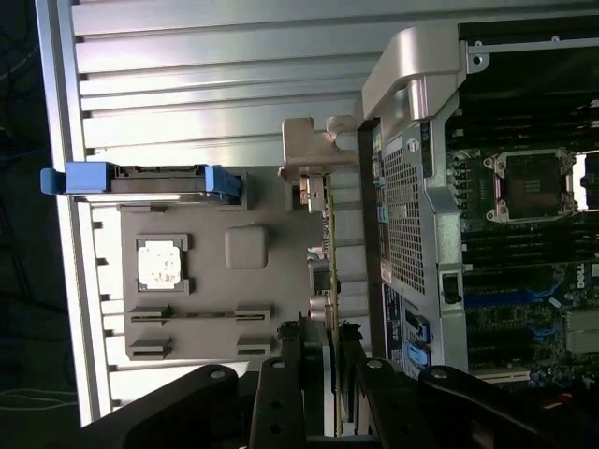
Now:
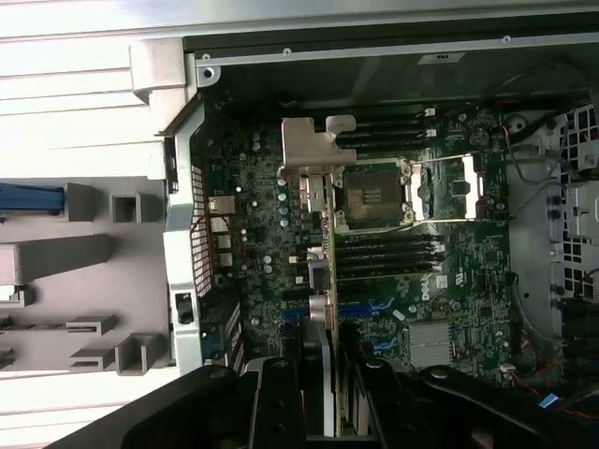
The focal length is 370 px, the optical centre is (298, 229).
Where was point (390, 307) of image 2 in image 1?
[552, 294]
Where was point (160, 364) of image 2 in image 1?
hidden
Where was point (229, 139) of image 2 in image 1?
hidden
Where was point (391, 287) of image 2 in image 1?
[548, 275]
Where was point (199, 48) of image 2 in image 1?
[473, 35]
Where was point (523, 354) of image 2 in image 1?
out of view
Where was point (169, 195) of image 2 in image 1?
[424, 179]
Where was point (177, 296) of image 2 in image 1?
[443, 276]
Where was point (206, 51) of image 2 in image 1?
[478, 39]
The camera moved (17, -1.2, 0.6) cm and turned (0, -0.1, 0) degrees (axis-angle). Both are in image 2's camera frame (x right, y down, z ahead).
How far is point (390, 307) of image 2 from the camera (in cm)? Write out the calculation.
Match in image 1: (552, 294)
Lens distortion: small
With the camera's turn undone = (552, 294) rotated by (0, 0.1, 0) degrees = (553, 294)
Parallax in x = 553 - 390 = 163 px
Pixels from centre = 553 - 298 = 255 px
Depth = (focal length · move right - pixels from centre · move ahead) / parallax = (370 · 17 - 255 · 0.6) / 163 = (6290 - 153) / 163 = 6137 / 163 = 37.7 cm
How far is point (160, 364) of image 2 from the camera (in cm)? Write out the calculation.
Match in image 1: hidden, so can't triangulate
Depth by eye ≈ 39.7 cm
